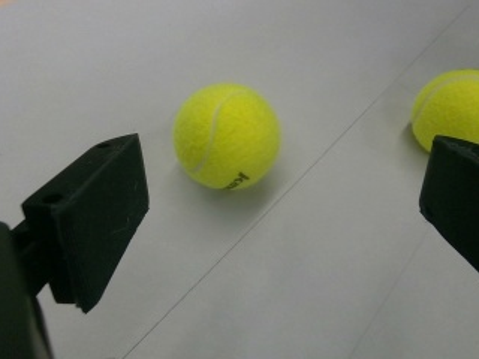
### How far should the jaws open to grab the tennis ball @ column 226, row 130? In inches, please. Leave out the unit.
2.4

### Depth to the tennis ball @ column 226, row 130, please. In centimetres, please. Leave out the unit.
17.5

